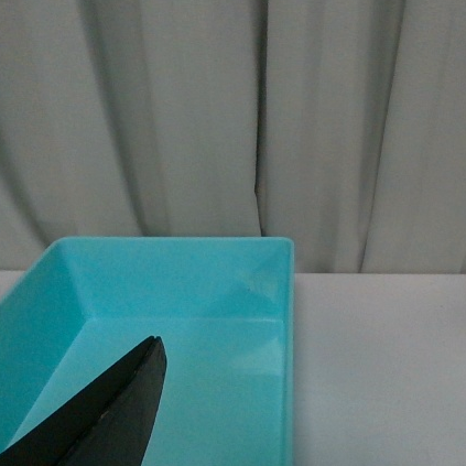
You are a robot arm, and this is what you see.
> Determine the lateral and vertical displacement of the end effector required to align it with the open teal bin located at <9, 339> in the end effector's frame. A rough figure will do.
10 inches to the left, then 7 inches down
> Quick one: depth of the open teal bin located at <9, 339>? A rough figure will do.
Around 15 inches
